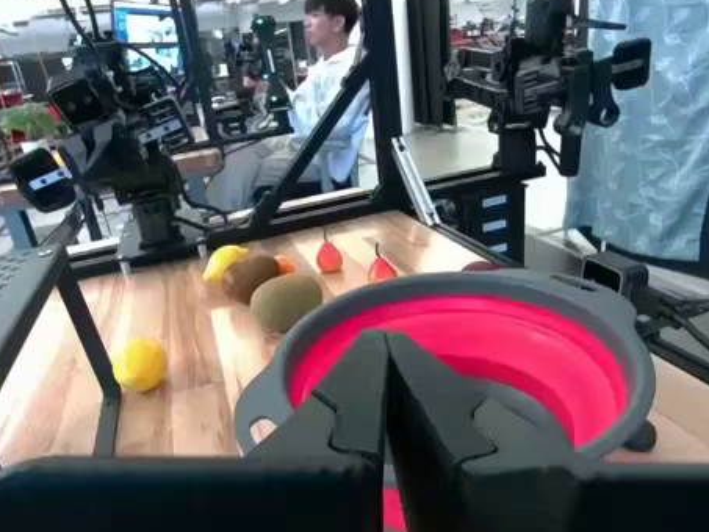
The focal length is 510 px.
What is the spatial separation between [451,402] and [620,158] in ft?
12.81

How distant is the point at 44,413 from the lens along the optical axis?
17.97 inches

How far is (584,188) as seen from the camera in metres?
3.81

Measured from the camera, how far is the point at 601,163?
364.2 cm

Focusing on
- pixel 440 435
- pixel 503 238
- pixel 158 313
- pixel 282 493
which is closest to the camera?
pixel 282 493

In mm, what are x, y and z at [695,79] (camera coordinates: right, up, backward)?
(1839, 1008, -2777)

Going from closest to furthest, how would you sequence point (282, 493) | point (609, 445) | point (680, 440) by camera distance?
1. point (282, 493)
2. point (609, 445)
3. point (680, 440)

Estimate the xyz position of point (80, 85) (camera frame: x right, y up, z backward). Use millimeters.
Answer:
(-290, 191, -527)

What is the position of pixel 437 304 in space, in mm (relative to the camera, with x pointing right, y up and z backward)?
(68, -32, -423)

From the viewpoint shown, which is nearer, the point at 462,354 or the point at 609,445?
the point at 609,445

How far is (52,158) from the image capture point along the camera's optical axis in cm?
54.0

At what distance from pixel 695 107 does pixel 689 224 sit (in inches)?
28.59

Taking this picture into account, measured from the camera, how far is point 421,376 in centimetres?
8.3

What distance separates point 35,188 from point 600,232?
385.3 cm

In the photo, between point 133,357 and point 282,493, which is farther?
point 133,357

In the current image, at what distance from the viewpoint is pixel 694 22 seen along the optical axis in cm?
267.7

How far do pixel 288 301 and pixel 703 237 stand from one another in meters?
3.44

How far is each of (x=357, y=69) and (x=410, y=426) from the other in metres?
0.89

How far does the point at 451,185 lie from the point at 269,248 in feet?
1.34

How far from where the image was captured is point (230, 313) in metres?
0.62

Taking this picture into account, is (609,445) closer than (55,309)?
Yes

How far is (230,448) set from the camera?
396 mm

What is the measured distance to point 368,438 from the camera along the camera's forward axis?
0.205 feet
